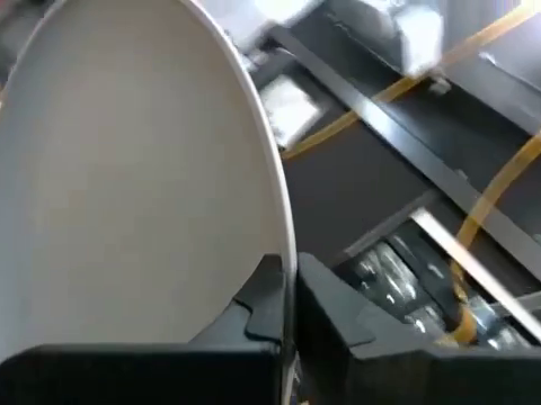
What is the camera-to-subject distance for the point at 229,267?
124 millimetres

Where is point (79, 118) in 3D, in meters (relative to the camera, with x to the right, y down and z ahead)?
(-0.089, -0.039, 0.164)

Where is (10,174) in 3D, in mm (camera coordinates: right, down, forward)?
(-134, -14, 179)

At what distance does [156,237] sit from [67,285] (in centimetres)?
6.1

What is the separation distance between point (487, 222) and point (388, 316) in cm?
338.8

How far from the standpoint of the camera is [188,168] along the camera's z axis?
0.437ft

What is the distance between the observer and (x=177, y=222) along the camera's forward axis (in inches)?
5.40

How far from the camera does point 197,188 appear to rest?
13.1 centimetres

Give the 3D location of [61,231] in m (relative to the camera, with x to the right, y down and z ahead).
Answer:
(-0.101, 0.014, 0.169)

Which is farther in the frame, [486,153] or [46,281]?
[486,153]

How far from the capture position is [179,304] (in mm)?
137

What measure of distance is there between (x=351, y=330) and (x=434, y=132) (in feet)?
11.987

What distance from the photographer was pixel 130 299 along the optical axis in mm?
149

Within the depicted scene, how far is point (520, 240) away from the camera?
2895 mm

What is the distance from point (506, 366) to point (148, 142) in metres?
0.136

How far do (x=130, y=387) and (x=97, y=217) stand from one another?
0.140 metres

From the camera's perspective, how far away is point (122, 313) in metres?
0.150

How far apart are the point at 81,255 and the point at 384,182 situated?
3.356 metres

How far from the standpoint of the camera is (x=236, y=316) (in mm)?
66

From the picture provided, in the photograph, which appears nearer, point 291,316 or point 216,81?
point 291,316

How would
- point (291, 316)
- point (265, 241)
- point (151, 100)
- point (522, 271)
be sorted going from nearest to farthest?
1. point (291, 316)
2. point (265, 241)
3. point (151, 100)
4. point (522, 271)

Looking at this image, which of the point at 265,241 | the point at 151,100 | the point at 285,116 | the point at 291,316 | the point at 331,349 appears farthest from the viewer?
the point at 285,116
